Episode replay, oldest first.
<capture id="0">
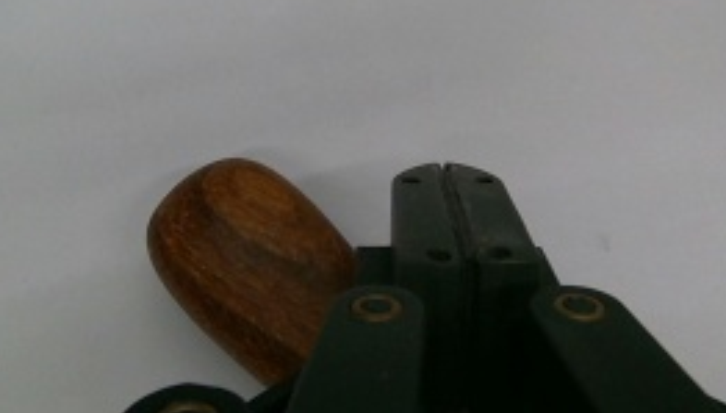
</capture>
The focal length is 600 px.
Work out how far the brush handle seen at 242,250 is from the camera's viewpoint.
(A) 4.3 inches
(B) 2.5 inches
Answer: A
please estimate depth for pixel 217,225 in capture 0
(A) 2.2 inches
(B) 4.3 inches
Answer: B
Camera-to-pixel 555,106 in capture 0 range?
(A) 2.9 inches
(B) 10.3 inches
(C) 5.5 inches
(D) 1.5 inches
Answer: C
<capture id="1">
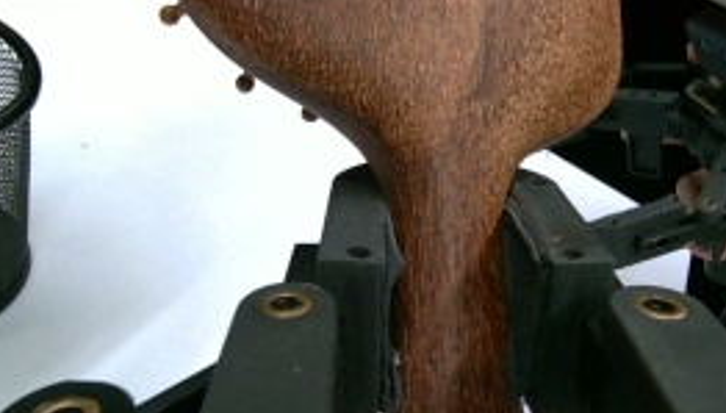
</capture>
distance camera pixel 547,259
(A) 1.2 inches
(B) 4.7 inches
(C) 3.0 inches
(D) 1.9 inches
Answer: C
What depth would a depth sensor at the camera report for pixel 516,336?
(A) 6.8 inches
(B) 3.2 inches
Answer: B
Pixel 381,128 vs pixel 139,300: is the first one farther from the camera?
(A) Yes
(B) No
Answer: B
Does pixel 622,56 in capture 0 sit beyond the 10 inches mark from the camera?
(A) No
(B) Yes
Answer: A
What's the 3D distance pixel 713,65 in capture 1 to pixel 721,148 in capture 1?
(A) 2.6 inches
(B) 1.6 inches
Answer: B
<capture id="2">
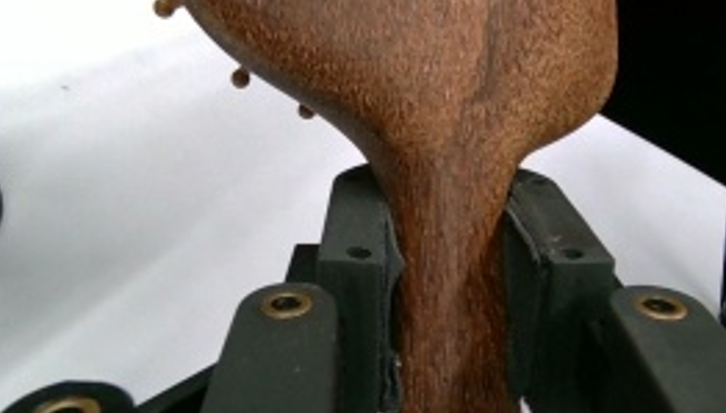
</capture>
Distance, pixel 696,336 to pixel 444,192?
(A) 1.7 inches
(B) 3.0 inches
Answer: A
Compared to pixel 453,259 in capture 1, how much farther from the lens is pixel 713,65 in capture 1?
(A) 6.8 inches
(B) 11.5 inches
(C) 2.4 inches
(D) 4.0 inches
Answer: A
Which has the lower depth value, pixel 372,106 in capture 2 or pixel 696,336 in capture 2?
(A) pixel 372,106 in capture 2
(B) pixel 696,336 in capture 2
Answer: B
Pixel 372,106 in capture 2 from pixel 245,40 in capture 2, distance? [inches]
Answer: 0.9 inches
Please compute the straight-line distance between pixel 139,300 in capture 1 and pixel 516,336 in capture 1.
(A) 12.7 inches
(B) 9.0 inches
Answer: B
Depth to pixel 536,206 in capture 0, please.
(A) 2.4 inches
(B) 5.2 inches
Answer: B
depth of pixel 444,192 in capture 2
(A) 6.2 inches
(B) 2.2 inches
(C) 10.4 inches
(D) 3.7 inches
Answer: D
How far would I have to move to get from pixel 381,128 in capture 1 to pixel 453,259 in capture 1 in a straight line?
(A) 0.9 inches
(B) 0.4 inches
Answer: A
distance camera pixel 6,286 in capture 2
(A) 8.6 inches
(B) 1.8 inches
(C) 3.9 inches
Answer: A
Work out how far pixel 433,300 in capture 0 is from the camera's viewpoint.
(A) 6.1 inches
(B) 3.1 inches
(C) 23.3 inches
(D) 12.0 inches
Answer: B
